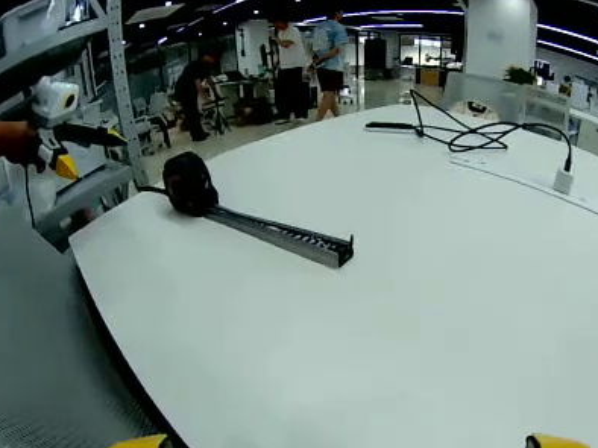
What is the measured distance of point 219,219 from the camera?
0.455 meters

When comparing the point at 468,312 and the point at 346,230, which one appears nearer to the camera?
the point at 468,312

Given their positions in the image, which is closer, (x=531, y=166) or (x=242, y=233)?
(x=242, y=233)

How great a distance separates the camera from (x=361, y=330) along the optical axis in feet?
0.816

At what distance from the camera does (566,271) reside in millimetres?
274

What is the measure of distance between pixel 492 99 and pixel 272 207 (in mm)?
1832

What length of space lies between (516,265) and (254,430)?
313 mm

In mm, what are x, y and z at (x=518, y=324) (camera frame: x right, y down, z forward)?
(191, 81, 224)

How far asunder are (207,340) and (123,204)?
0.498 metres

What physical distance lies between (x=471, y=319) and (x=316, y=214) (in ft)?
0.831

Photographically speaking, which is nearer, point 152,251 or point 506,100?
point 152,251

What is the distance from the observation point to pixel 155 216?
52.8 centimetres

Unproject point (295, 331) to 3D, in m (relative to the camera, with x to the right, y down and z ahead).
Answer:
(-0.004, 0.089, 0.258)

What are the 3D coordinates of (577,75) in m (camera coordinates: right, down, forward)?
(4.817, -3.208, 3.833)

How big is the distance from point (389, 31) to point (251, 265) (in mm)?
7025

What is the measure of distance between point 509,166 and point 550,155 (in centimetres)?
26.5

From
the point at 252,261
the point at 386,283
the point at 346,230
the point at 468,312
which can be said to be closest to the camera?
the point at 468,312

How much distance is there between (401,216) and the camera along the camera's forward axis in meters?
0.412

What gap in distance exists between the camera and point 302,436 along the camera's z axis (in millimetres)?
174

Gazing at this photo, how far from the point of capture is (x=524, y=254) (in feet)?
1.020

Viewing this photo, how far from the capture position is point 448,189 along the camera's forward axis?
48.3cm

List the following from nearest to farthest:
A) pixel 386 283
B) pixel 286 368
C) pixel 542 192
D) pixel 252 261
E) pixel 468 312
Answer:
pixel 286 368, pixel 468 312, pixel 386 283, pixel 252 261, pixel 542 192

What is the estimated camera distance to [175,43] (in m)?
5.318
